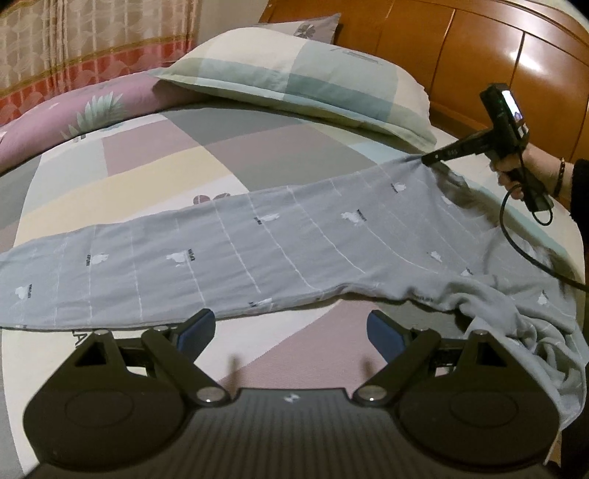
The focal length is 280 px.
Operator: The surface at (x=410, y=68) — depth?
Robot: 0.74 m
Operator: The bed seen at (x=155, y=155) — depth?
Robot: 0.41 m
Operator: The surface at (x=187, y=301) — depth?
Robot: 0.22 m
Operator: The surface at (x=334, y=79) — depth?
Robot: 0.52 m
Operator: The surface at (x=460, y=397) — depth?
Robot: 0.05 m
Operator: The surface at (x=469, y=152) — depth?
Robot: 0.30 m
